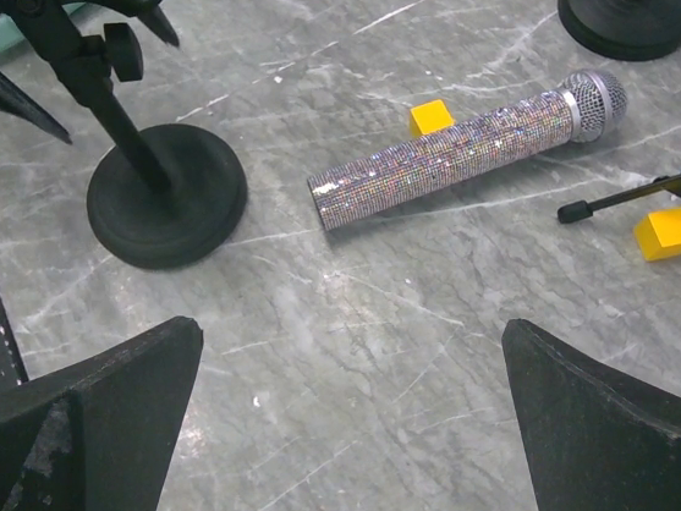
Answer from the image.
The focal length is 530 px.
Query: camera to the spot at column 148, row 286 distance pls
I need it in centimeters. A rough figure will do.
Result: 38 centimetres
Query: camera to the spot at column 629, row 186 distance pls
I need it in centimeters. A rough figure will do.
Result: 37 centimetres
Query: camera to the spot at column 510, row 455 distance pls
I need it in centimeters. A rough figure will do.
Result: 31 centimetres
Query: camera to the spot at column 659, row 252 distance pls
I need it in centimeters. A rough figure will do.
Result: 34 centimetres
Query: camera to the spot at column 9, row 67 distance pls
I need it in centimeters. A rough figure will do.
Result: 47 centimetres
